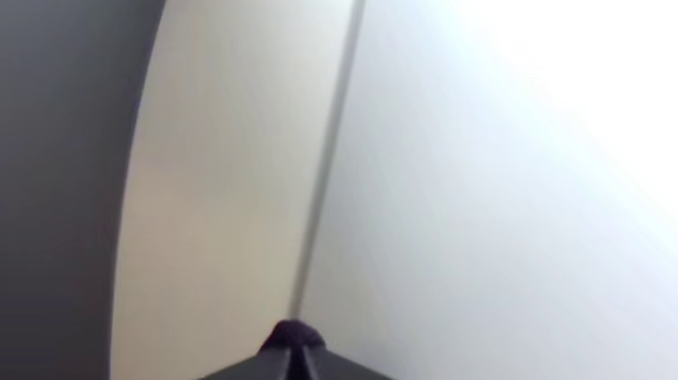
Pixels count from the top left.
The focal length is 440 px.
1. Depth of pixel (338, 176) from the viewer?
27.5in
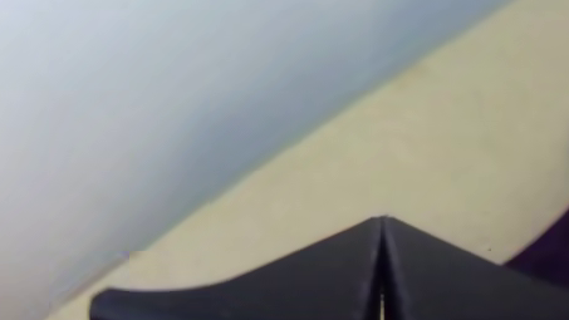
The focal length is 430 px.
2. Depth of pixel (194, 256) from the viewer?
17.5in
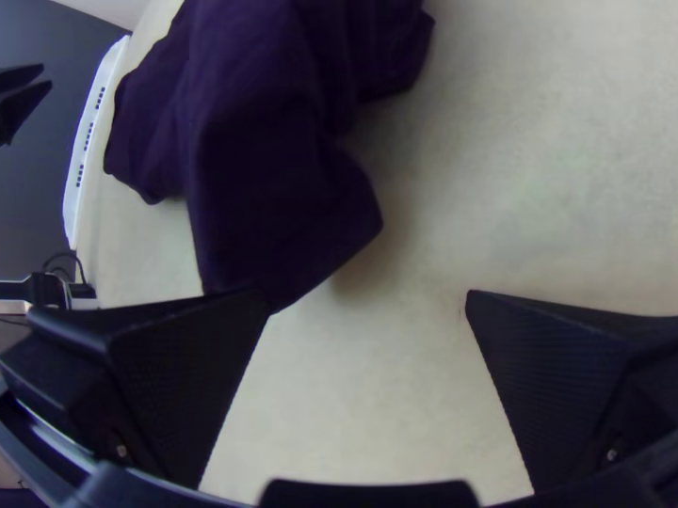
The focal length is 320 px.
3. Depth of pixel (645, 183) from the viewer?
3.2in
